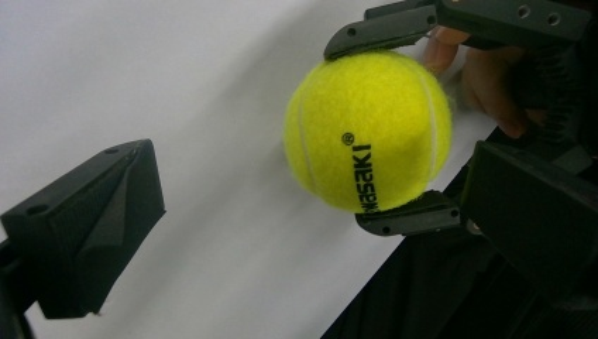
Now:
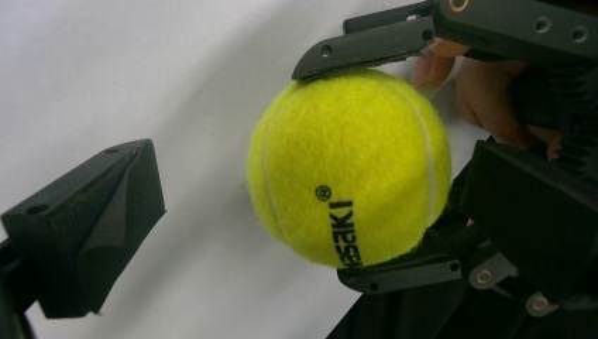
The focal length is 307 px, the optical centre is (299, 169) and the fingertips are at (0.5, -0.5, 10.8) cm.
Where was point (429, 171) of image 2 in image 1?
[432, 126]
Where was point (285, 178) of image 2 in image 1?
[318, 129]
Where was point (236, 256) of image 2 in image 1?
[264, 218]
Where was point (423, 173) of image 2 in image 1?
[427, 125]
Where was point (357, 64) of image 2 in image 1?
[375, 43]
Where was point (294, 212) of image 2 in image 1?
[324, 156]
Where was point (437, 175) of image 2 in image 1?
[439, 130]
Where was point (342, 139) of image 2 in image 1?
[363, 97]
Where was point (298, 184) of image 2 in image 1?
[328, 132]
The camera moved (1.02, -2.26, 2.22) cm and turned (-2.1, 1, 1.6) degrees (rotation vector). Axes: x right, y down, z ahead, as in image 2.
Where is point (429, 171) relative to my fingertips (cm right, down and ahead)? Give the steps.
Same point in image 1: (432, 126)
Lens distortion: small
Corrected for the turn = (432, 126) rotated by (2.1, -1, -1.6) degrees = (425, 111)
Parallax in y = 111 − 171 = -60 px
Pixels from centre = 111 − 169 = -58 px
Depth = (focal length × move down − pixels from centre × move ahead) ÷ parallax = (307 × (-2.26) − (-58) × 2.22) ÷ (-60) = (-693.82 − (-128.76)) ÷ (-60) = -565.06 ÷ (-60) = 9.4 cm
Right of the camera = (x − centre x) × depth ÷ focal length = (429 − 299) × 9.4 ÷ 307 = 4.0 cm
Down from the camera = (y − centre y) × depth ÷ focal length = (171 − 169) × 9.4 ÷ 307 = 0.1 cm
From the fingertips = (right, down, depth) − fingertips = (4.0, 0.1, 9.4) − (0.5, -0.5, 10.8) = (3.5, 0.6, -1.4) cm
Between the fingers? maybe
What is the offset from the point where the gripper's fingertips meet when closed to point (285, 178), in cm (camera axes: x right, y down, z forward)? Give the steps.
Same point in image 1: (318, 129)
Lens distortion: small
Corrected for the turn = (318, 129) rotated by (2.1, -1, -1.6) degrees = (311, 117)
Parallax in y = 117 − 178 = -61 px
Pixels from centre = 117 − 169 = -52 px
Depth = (focal length × move down − pixels from centre × move ahead) ÷ parallax = (307 × (-2.26) − (-52) × 2.22) ÷ (-61) = (-693.82 − (-115.44)) ÷ (-61) = -578.38 ÷ (-61) = 9.5 cm
Right of the camera = (x − centre x) × depth ÷ focal length = (285 − 299) × 9.5 ÷ 307 = -0.4 cm
Down from the camera = (y − centre y) × depth ÷ focal length = (178 − 169) × 9.5 ÷ 307 = 0.3 cm
From the fingertips = (right, down, depth) − fingertips = (-0.4, 0.3, 9.5) − (0.5, -0.5, 10.8) = (-0.9, 0.8, -1.3) cm
Between the fingers? yes
